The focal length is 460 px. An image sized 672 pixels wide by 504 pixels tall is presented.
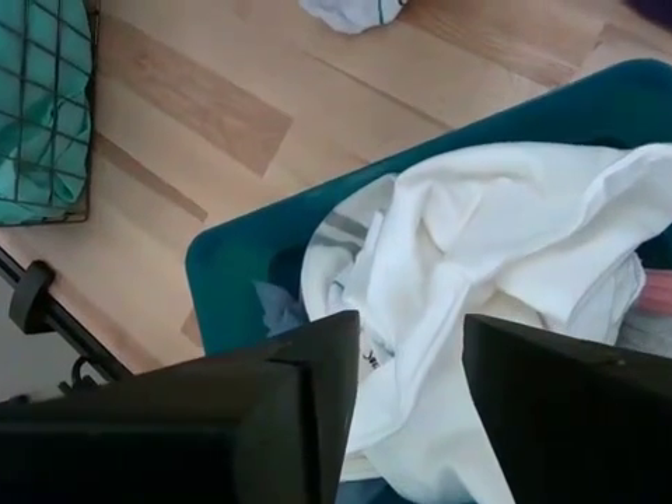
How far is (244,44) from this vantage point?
13.38 inches

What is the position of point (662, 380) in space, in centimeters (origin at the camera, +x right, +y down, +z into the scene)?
(3.9, 1.5, 5.1)

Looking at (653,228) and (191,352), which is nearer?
(653,228)

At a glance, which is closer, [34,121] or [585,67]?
[585,67]

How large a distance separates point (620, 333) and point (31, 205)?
0.384m

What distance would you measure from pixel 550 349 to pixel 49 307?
1.469ft

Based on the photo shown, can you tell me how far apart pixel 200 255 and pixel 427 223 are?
13.3 centimetres

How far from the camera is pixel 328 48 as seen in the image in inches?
12.23

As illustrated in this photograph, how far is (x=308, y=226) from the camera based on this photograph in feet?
0.898

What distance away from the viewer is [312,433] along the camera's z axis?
0.067m

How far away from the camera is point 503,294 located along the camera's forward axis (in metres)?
0.183

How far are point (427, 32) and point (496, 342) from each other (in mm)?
251

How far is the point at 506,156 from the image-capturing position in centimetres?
19.9

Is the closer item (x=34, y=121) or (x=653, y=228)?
(x=653, y=228)

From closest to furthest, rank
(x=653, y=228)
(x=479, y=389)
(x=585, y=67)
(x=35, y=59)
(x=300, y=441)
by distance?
(x=300, y=441), (x=479, y=389), (x=653, y=228), (x=585, y=67), (x=35, y=59)

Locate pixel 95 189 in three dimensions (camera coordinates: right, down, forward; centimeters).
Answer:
(-20.1, -5.2, 39.7)

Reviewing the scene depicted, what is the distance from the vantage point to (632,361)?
0.059 meters

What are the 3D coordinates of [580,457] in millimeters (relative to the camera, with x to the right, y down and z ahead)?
(34, 29, 60)

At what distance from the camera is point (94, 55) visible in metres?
0.398

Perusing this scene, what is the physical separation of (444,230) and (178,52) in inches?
11.07

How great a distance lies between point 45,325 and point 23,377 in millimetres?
54

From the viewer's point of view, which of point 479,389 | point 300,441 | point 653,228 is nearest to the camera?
point 300,441

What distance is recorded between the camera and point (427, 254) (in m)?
0.199
